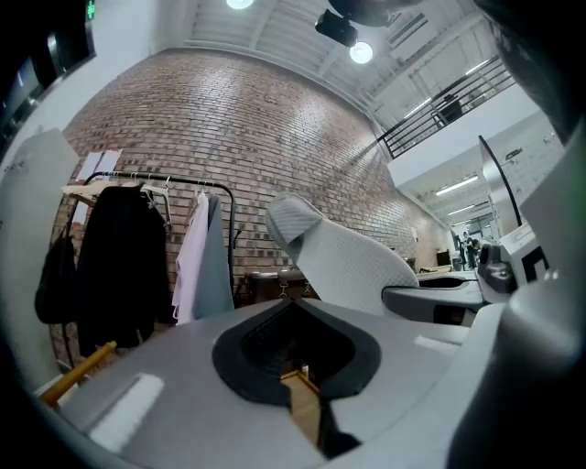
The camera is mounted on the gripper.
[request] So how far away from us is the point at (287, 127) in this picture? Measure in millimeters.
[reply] 1407mm.
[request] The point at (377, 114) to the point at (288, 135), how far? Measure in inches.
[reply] 172.6in.
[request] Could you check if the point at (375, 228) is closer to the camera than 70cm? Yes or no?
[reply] No.
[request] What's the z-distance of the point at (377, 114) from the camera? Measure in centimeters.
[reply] 327.9cm.
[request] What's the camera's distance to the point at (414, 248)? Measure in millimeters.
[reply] 2283mm.
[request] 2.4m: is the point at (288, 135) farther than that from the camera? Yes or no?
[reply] No.
